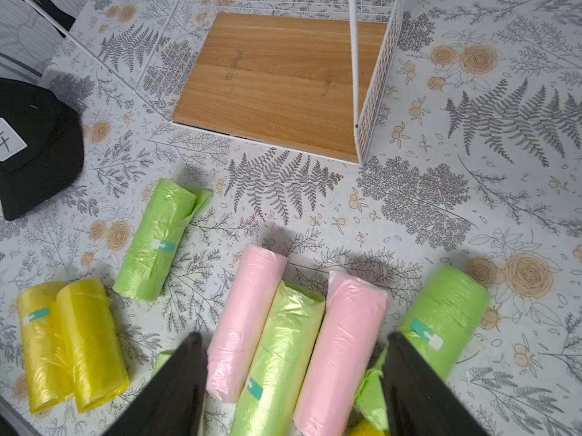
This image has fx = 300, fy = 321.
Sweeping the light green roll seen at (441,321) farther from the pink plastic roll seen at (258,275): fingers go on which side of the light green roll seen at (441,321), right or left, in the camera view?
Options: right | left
left
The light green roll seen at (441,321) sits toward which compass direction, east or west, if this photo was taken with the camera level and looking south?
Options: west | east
west
